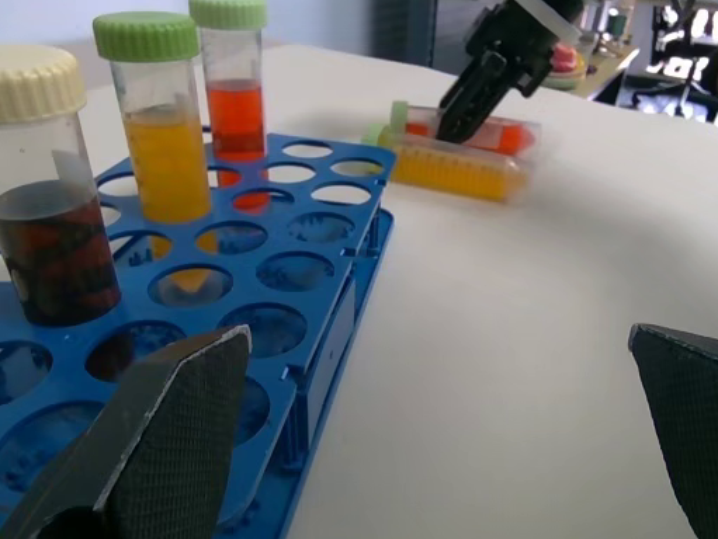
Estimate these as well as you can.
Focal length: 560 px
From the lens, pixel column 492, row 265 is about 29.9 centimetres away.
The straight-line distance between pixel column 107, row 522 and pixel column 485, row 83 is 37.9 centimetres.
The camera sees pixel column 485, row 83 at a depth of 38.3 centimetres.
